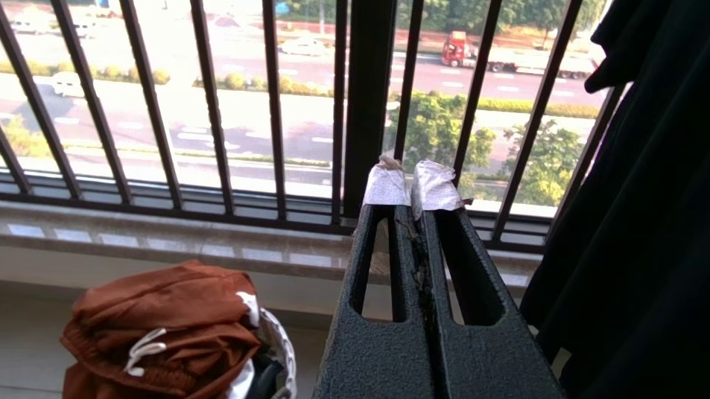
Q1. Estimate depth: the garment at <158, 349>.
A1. 72.1 cm

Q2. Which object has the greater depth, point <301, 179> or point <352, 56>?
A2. point <301, 179>

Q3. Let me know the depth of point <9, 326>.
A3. 127.2 cm

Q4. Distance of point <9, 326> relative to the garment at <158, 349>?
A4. 82.8 cm

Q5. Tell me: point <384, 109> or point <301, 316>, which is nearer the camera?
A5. point <384, 109>

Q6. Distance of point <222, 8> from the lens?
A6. 84.1 cm

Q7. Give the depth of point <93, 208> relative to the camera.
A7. 119.0 cm

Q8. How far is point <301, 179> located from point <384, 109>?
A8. 30.3 cm

